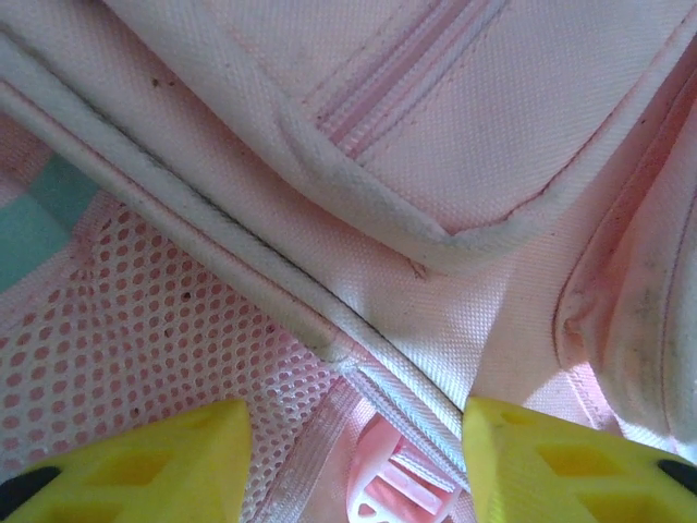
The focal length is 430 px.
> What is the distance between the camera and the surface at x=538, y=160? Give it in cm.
Roughly 7.5 cm
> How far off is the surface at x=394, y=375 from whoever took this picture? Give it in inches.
Roughly 3.3 in
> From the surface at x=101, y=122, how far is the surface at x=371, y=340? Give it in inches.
Roughly 2.3 in
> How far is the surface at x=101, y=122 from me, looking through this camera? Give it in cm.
Roughly 6.4 cm
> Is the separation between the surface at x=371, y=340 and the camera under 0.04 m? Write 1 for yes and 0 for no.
0
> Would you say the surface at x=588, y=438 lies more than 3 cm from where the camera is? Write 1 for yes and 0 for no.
1
